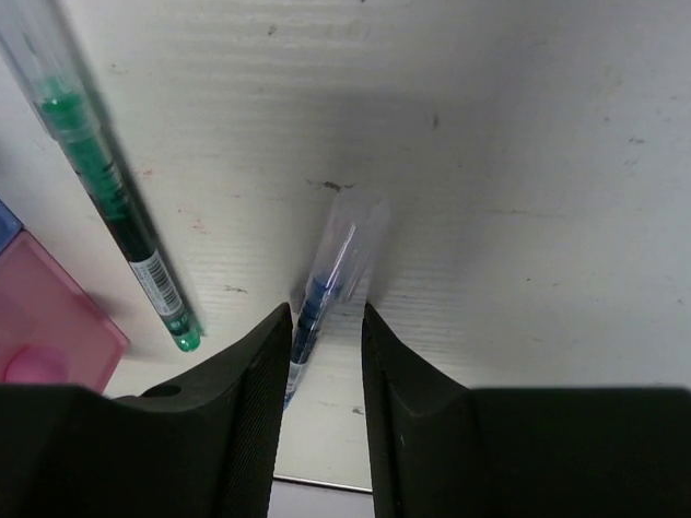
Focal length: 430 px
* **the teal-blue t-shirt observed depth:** not in frame
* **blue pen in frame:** yes
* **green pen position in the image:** [104, 184]
